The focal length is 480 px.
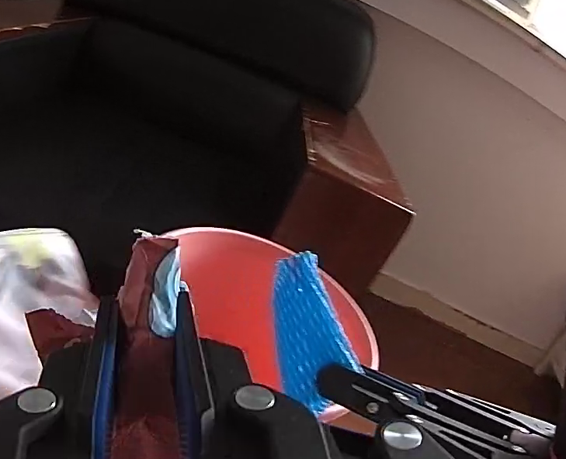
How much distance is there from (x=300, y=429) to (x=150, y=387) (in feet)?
0.149

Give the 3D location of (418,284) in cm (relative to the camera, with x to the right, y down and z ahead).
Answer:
(47.7, 19.3, 161.9)

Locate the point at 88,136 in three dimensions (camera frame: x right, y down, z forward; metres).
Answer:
(-0.382, -0.184, 0.878)

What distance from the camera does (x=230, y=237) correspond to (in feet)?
1.562

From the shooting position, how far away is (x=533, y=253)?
5.006 feet

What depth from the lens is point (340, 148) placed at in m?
0.823

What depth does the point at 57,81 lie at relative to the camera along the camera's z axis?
953 mm

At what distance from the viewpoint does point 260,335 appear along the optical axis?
0.518m

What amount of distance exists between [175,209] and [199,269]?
14.14 inches

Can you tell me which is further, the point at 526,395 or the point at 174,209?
the point at 526,395

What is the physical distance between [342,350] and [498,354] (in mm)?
1712

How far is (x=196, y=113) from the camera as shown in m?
1.070

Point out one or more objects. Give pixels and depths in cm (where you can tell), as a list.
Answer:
- net [302,339]
- black armchair [174,98]: 105.8 cm
- bucket [228,284]: 49.5 cm

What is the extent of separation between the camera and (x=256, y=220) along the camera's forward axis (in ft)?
2.977

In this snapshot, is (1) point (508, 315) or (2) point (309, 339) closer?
(2) point (309, 339)

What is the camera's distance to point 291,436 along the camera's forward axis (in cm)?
7.1

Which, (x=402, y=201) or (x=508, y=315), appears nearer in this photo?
(x=402, y=201)
